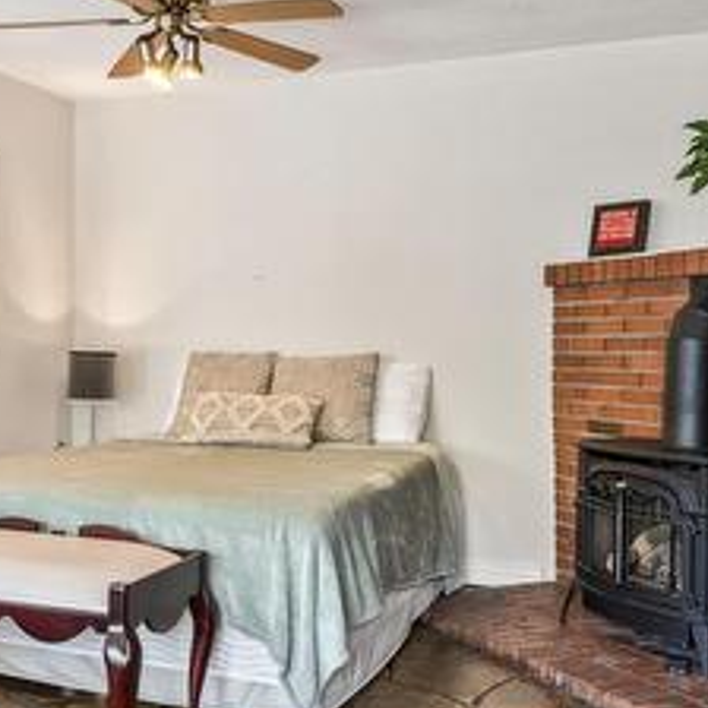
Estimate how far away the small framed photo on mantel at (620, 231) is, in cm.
393.9
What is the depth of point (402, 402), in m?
4.29
